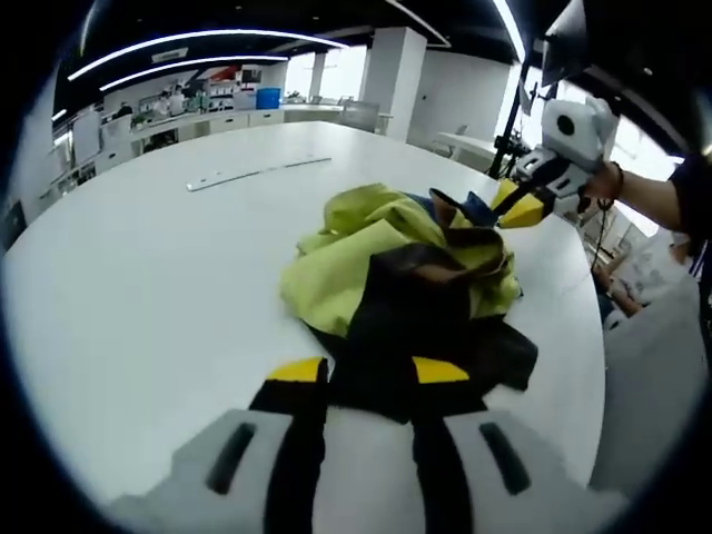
the garment seen at (406, 261) camera range (meters): 0.13
the surface at (217, 134) z distance from camera (meters): 0.67
the garment seen at (406, 261) to the surface at (264, 294) dist (meters): 0.11
nearest pick (the surface at (264, 294), the surface at (326, 75)): surface at (264, 294)
lens-to-surface at (391, 91) distance (meters): 3.50
the surface at (282, 131) range from camera (meters): 0.70
depth of the surface at (181, 172) (meters): 0.35
